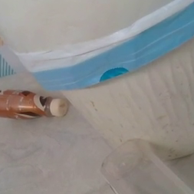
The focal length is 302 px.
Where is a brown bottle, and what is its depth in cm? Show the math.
Position in the image: (21, 103)
Endpoints: (29, 91), (29, 118)
Apparent size = 118 - 91 = 27 px
Physical size: about 5.1 cm
Distance = focal length * physical size / apparent size = 302 * 5.1 / 27 = 57.0 cm
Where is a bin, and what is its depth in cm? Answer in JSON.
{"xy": [170, 90], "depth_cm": 29.1}
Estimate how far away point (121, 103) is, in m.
0.305
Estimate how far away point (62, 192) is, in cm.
43.6
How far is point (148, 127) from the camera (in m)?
0.332
